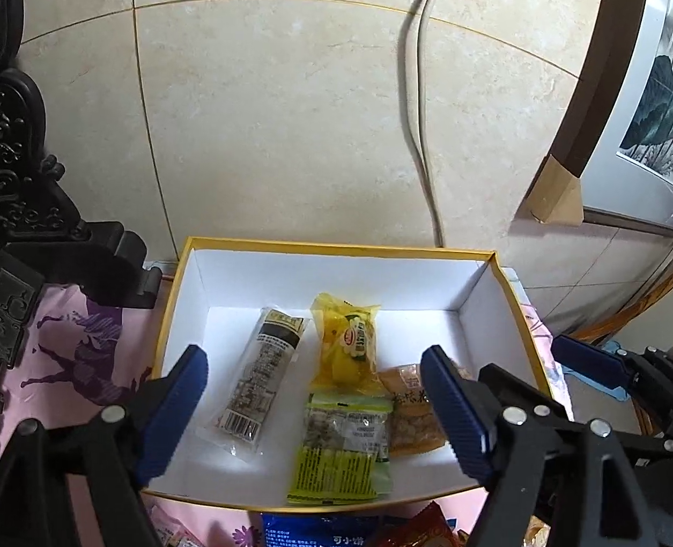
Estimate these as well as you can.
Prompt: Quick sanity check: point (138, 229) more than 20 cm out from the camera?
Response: Yes

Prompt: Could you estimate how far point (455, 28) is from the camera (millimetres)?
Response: 228 mm

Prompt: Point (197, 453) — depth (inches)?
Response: 10.3 in

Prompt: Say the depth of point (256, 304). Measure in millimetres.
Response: 373 mm

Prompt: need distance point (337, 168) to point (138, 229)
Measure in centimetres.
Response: 26.5 cm

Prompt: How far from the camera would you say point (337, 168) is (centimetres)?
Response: 34.3 cm

